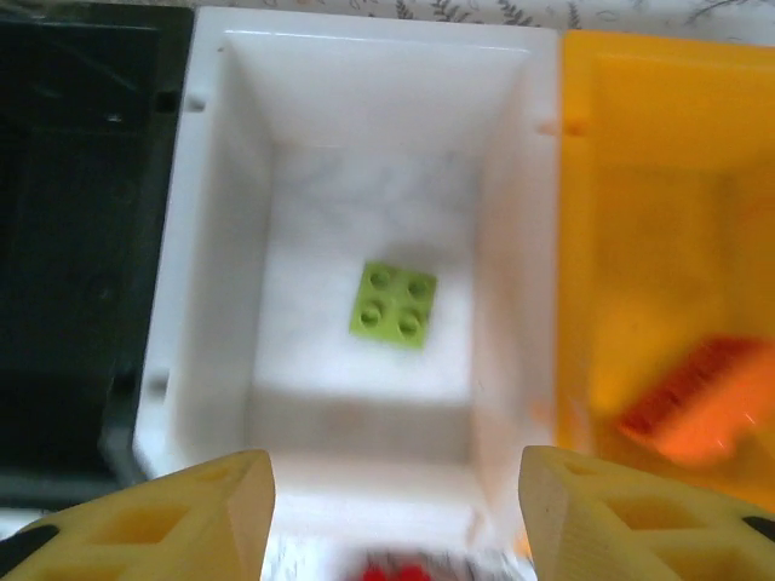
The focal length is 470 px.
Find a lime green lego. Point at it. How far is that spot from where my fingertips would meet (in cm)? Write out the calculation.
Where the fingertips would meet: pixel (397, 470), depth ≈ 9.3 cm
Lime green lego: pixel (394, 303), depth ≈ 19.6 cm
Ahead = object depth - fingertip depth = 19.6 - 9.3 = 10.3 cm
Right of the fingertips ≈ 0.0 cm
Down from the fingertips ≈ -3.0 cm
Distance = √(ahead² + right² + down²) = √(10.3² + 0.0² + (-3.0)²) = 10.7 cm
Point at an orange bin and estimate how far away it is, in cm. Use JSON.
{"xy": [653, 182], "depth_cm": 22.5}
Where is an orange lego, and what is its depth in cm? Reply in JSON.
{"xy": [696, 402], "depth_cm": 18.5}
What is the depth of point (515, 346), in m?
0.154
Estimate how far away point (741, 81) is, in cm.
16.7
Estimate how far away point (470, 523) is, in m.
0.169
